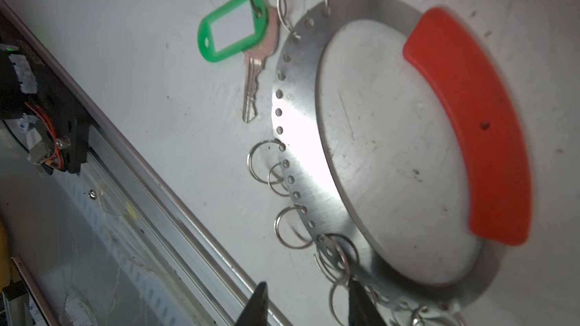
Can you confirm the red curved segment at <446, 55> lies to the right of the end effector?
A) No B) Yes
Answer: B) Yes
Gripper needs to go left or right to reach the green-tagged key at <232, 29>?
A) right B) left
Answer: B) left
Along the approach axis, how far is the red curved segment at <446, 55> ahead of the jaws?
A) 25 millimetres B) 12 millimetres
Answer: A) 25 millimetres
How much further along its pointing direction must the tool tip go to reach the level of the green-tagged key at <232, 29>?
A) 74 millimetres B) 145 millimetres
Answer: A) 74 millimetres
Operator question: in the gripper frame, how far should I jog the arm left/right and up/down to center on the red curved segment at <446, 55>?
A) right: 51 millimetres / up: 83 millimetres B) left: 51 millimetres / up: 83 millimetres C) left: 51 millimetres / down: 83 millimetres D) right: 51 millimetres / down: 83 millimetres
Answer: A) right: 51 millimetres / up: 83 millimetres
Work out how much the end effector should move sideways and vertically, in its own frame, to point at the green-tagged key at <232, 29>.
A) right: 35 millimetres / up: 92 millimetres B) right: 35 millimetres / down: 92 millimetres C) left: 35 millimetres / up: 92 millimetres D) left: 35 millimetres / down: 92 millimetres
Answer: C) left: 35 millimetres / up: 92 millimetres
